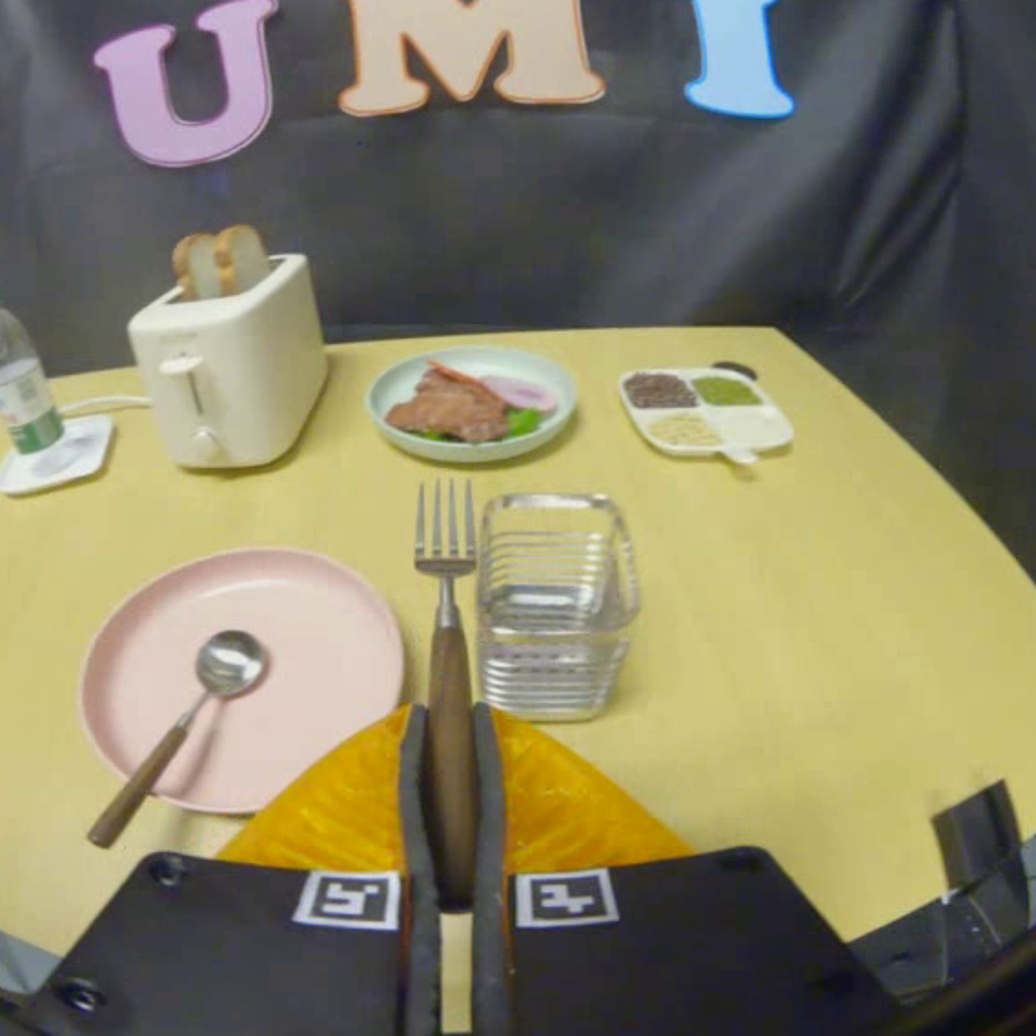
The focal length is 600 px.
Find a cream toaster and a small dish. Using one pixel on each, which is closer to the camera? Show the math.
Cream toaster: pixel (230, 350), depth: about 44.7 cm
Small dish: pixel (481, 359), depth: about 65.2 cm
Compare the depths: 44.7 < 65.2
Closer to the camera: cream toaster
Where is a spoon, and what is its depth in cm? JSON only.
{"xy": [230, 665], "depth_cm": 32.7}
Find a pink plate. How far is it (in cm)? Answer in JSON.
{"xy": [286, 596], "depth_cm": 38.5}
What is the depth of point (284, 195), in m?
0.698
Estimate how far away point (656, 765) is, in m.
0.272
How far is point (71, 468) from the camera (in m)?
0.537
